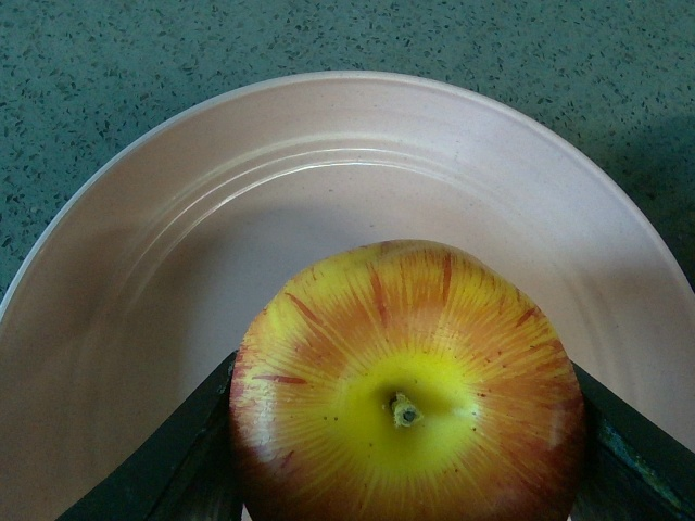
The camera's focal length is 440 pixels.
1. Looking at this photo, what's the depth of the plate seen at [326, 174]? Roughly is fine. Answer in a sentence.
Looking through the camera, the plate seen at [326, 174] is about 0.15 m away.
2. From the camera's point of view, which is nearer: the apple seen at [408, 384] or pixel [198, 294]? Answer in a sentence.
Looking at the apple seen at [408, 384] and pixel [198, 294], what sits nearer the lens is the apple seen at [408, 384].
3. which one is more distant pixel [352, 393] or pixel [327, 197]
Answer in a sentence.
Of the two, pixel [352, 393] and pixel [327, 197], the farther is pixel [327, 197].
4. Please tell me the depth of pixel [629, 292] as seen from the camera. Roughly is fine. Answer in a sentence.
The scene depth at pixel [629, 292] is 0.13 m.
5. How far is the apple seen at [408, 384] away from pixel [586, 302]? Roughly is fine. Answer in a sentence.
The 3D distance between the apple seen at [408, 384] and pixel [586, 302] comes to 0.10 m.
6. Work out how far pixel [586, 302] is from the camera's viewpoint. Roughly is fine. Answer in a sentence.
Pixel [586, 302] lies at roughly 0.14 m from the camera.
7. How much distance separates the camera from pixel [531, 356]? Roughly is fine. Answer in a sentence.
The range from the camera to pixel [531, 356] is 0.07 m.
